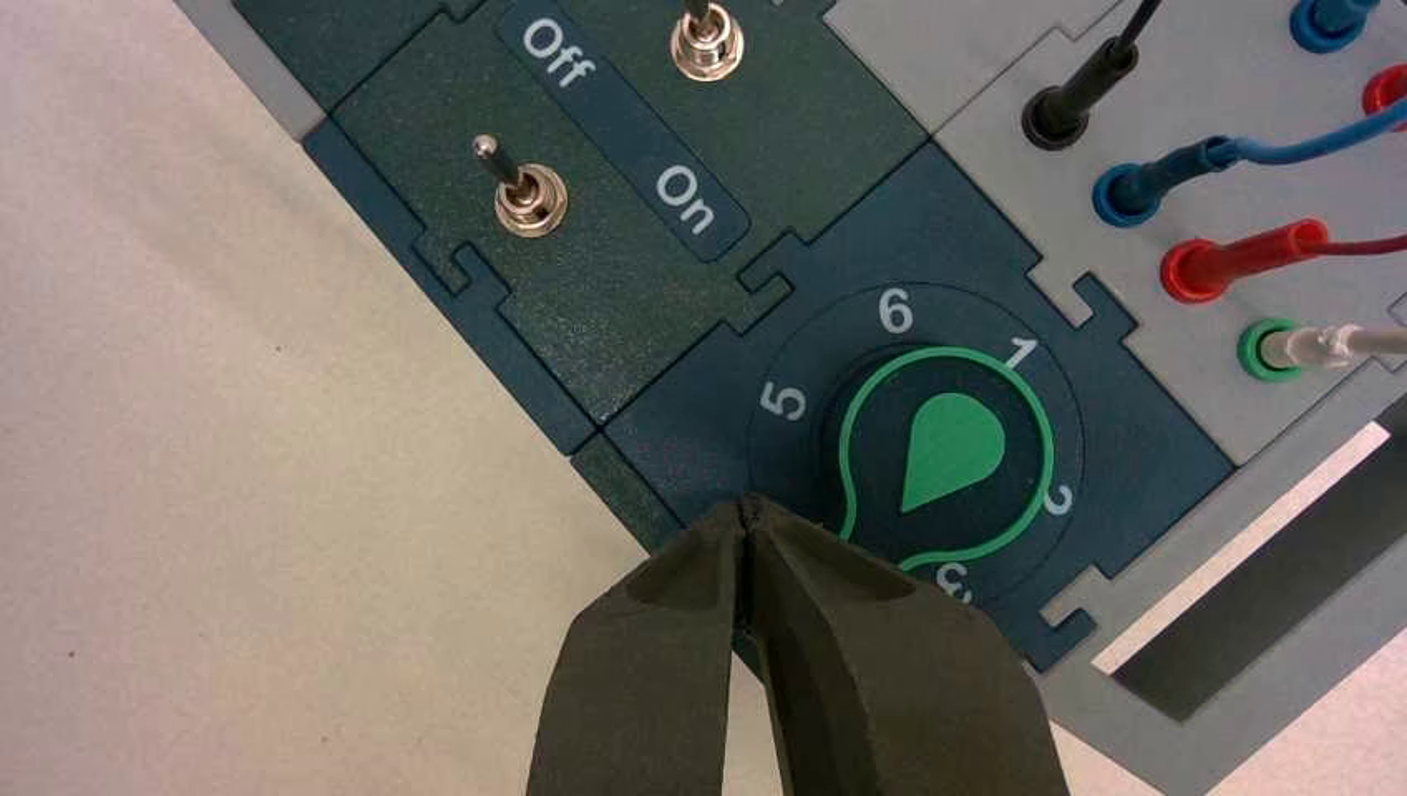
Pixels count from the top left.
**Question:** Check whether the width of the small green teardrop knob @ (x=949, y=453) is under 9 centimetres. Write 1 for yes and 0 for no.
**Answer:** 1

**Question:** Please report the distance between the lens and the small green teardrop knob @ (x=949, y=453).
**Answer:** Depth: 5.3 inches.

